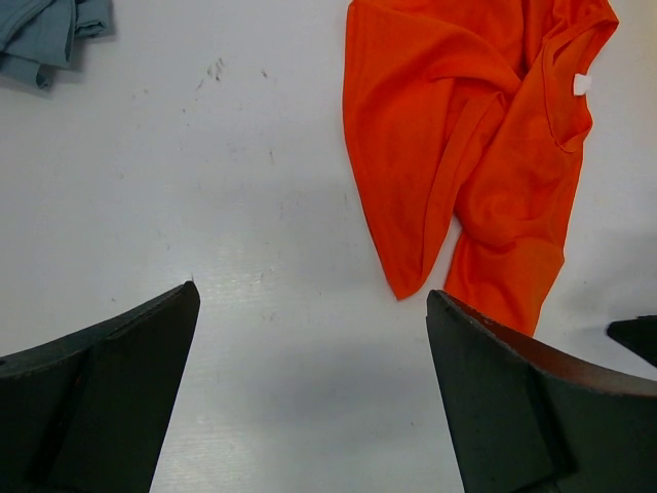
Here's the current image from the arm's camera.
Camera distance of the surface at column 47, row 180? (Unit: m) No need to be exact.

0.37

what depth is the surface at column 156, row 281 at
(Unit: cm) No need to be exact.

36

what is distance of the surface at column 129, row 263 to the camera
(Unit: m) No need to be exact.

0.36

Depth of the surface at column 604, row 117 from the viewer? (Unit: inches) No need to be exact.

18

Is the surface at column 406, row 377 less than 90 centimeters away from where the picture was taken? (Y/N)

Y

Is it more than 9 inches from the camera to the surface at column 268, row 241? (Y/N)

Y

